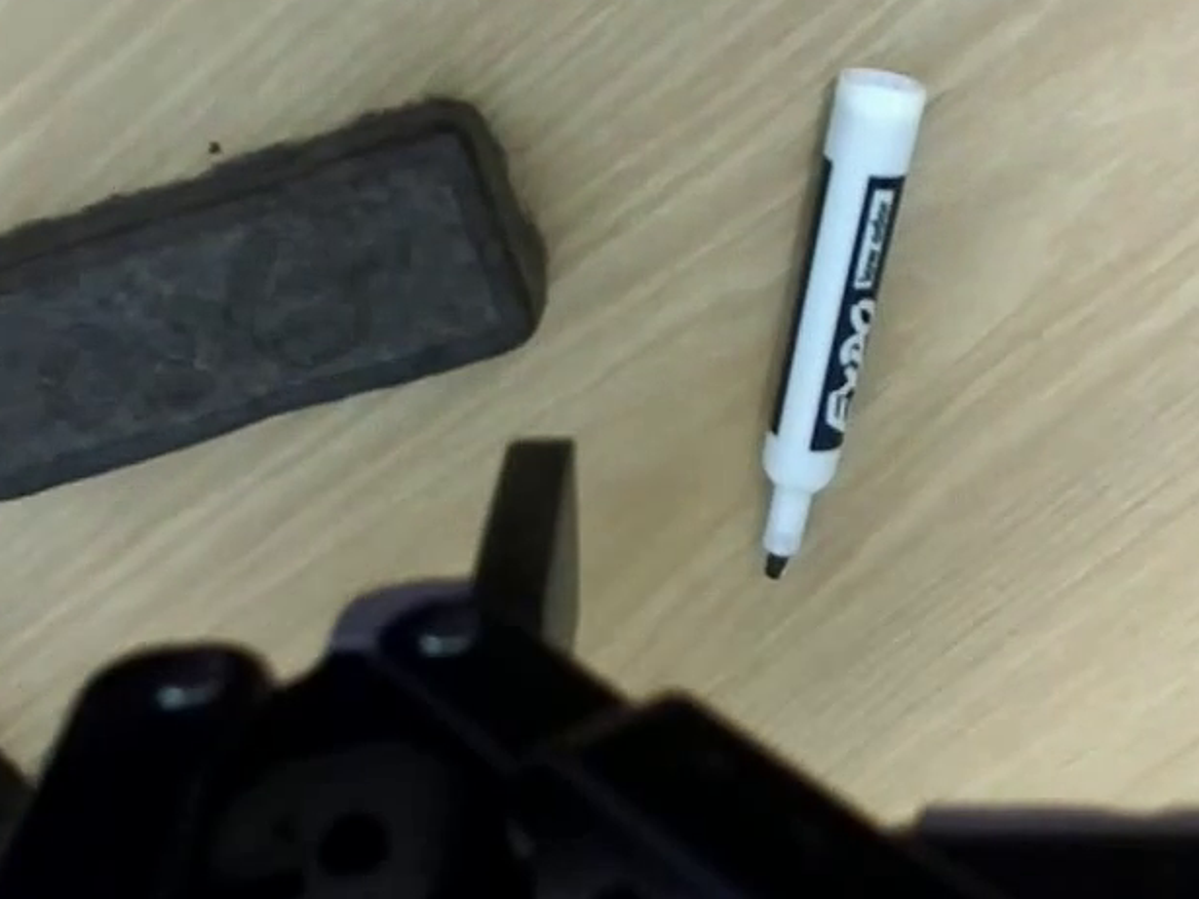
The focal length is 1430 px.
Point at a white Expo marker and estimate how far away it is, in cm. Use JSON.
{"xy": [837, 311], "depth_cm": 29.9}
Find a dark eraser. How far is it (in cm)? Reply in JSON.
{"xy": [219, 299], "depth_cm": 28.2}
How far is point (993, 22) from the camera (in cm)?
29.7
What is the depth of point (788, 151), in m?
0.304
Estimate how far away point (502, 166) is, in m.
0.292
